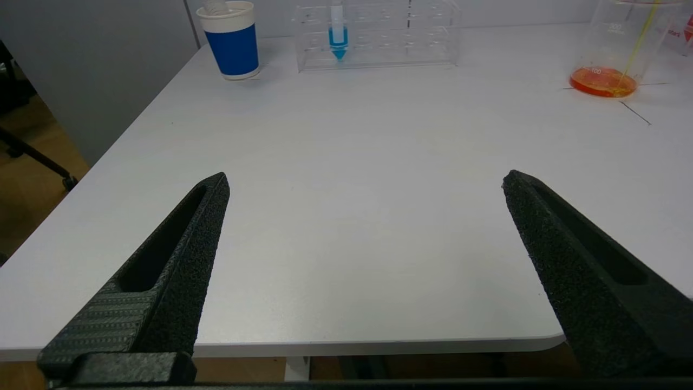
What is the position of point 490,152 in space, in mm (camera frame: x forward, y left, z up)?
(351, -149, 40)

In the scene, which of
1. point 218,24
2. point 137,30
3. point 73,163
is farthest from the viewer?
point 73,163

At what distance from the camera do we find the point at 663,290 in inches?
2.80

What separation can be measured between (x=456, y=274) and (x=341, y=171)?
0.483 feet

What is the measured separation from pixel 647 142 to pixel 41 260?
564 millimetres

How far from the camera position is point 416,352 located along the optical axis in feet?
0.720

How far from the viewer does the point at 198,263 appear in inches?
3.72

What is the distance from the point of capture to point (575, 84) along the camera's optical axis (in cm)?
44.3

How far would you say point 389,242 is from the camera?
0.892 feet

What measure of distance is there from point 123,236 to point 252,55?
32.2 centimetres

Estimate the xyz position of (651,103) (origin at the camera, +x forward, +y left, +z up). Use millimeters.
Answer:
(406, -362, 105)

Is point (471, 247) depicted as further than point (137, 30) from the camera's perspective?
No

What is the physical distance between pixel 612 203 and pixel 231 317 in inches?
12.37

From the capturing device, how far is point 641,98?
416mm

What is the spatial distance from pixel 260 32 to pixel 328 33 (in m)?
0.204

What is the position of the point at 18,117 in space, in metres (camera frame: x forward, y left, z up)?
(2.132, 1.997, 0.462)

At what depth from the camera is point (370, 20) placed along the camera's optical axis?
25.61 inches

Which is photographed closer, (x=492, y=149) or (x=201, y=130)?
(x=492, y=149)

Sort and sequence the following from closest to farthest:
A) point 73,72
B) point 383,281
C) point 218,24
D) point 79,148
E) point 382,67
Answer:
point 383,281 < point 218,24 < point 382,67 < point 73,72 < point 79,148

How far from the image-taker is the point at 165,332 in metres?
0.075

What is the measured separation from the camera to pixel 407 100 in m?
0.445

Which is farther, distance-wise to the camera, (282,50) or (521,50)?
(282,50)
